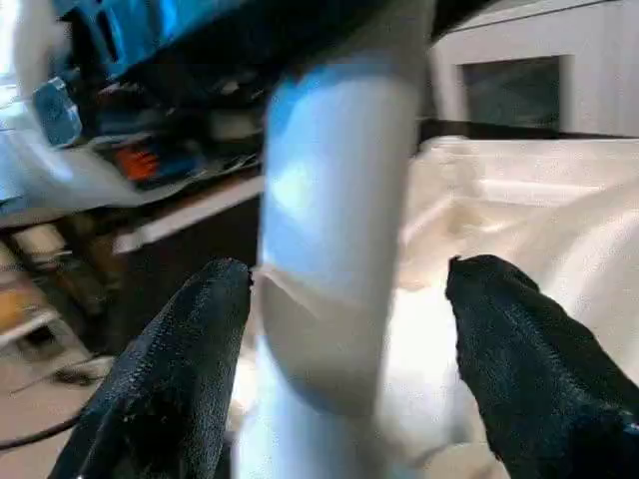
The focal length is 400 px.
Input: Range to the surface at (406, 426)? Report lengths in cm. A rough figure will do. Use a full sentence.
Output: The distance from the camera to the surface at (406, 426) is 23 cm.
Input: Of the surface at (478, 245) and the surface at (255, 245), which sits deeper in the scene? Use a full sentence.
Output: Looking at the surface at (478, 245) and the surface at (255, 245), the one further back is the surface at (255, 245).
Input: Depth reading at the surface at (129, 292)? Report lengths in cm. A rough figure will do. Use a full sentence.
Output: From where the picture was taken, the surface at (129, 292) is about 52 cm away.
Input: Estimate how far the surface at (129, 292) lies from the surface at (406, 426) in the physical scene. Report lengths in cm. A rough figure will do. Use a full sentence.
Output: A straight line from the surface at (406, 426) to the surface at (129, 292) would be 42 cm long.
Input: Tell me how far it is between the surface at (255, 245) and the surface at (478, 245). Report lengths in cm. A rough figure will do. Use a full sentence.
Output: The actual distance between the surface at (255, 245) and the surface at (478, 245) is close to 30 cm.
